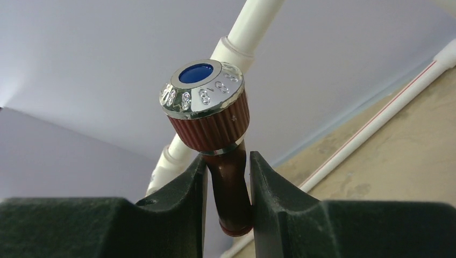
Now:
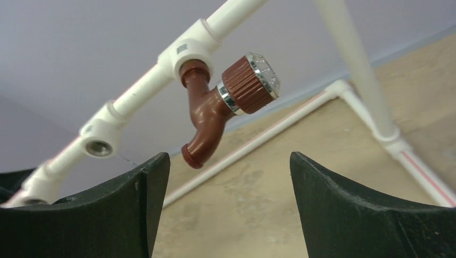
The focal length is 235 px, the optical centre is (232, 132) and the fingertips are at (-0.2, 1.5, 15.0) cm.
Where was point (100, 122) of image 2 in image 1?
[161, 170]
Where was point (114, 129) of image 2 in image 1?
[173, 174]
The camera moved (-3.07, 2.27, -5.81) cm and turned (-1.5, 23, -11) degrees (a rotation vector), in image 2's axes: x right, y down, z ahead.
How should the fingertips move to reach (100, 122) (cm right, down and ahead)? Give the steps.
In image 1: (161, 170)
Lens distortion: small
Corrected for the turn = (161, 170) rotated by (1.5, -23, 11) degrees = (30, 144)
Parallax in x = 30 - 100 = -70 px
Pixels from centre = 30 - 232 = -202 px
Depth = (focal length × move right - pixels from centre × move ahead) / parallax = (235 × (-3.07) - (-202) × (-5.81)) / (-70) = (-721.45 - 1173.62) / (-70) = -1895.07 / (-70) = 27.1 cm
Right of the camera = (x - centre x) × depth / focal length = (100 - 232) × 27.1 / 235 = -15.2 cm
Down from the camera = (y - centre y) × depth / focal length = (122 - 132) × 27.1 / 235 = -1.2 cm
From the fingertips = (right, down, depth) - fingertips = (-15.2, -1.2, 27.1) - (-0.2, 1.5, 15.0) = (-15.0, -2.7, 12.1) cm
If I closed now, would that point be between the fingertips? no
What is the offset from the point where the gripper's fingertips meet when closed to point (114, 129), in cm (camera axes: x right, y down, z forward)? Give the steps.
In image 1: (173, 174)
Lens distortion: small
Corrected for the turn = (173, 174) rotated by (1.5, -23, 11) degrees = (47, 151)
Parallax in x = 47 - 114 = -67 px
Pixels from centre = 47 - 232 = -185 px
Depth = (focal length × move right - pixels from centre × move ahead) / parallax = (235 × (-3.07) - (-185) × (-5.81)) / (-67) = (-721.45 - 1074.85) / (-67) = -1796.3 / (-67) = 26.8 cm
Right of the camera = (x - centre x) × depth / focal length = (114 - 232) × 26.8 / 235 = -13.5 cm
Down from the camera = (y - centre y) × depth / focal length = (129 - 132) × 26.8 / 235 = -0.3 cm
From the fingertips = (right, down, depth) - fingertips = (-13.5, -0.3, 26.8) - (-0.2, 1.5, 15.0) = (-13.3, -1.8, 11.8) cm
If I closed now, would that point be between the fingertips? no
